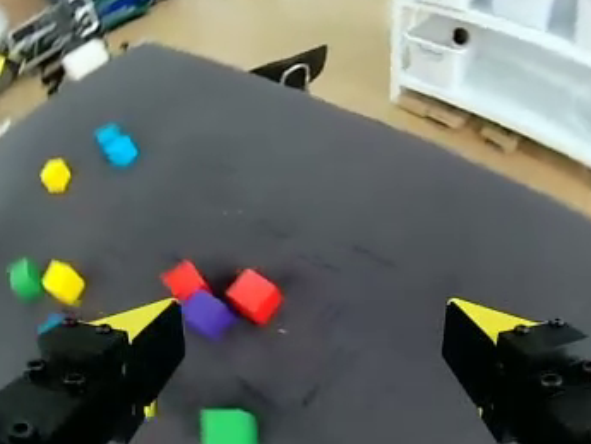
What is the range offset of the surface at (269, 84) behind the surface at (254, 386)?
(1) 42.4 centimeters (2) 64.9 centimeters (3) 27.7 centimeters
(3) 27.7 centimeters
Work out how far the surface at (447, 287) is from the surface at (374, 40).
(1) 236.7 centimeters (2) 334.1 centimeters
(1) 236.7 centimeters
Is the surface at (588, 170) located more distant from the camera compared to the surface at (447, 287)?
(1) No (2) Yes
(2) Yes
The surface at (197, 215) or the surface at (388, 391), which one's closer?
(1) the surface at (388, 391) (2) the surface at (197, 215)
(1) the surface at (388, 391)
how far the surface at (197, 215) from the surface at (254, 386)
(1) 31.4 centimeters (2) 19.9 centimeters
(2) 19.9 centimeters
